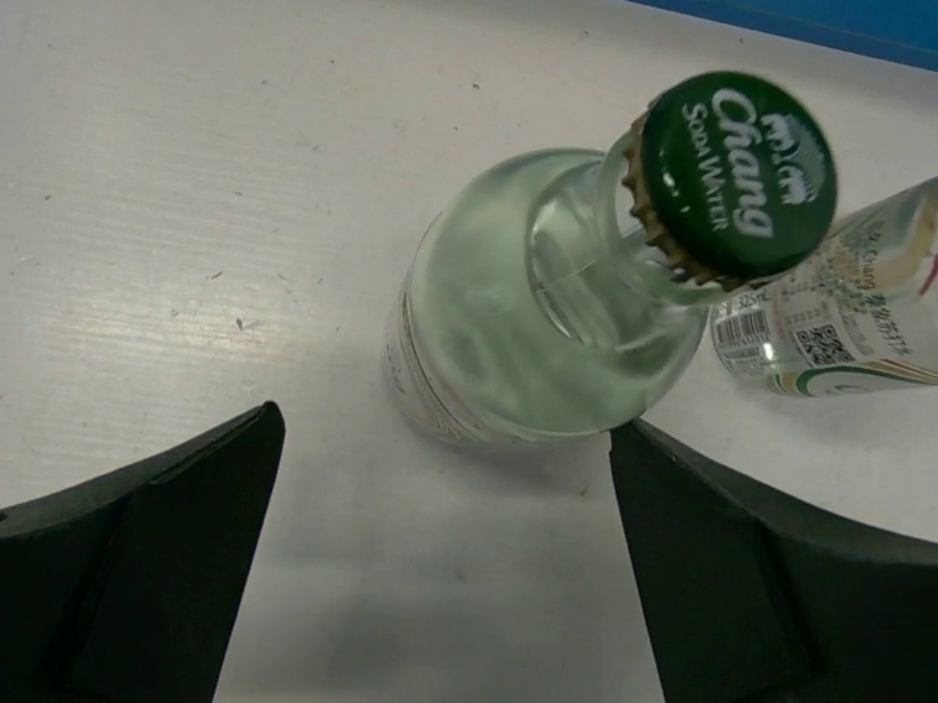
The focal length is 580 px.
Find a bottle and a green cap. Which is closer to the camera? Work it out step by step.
Bottle: pixel (559, 293), depth ≈ 9.4 cm
Green cap: pixel (730, 157), depth ≈ 6.8 cm
Comparison: 6.8 < 9.4
Closer to the camera: green cap
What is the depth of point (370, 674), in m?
0.203
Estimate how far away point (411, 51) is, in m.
0.244
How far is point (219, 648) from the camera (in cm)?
11.4
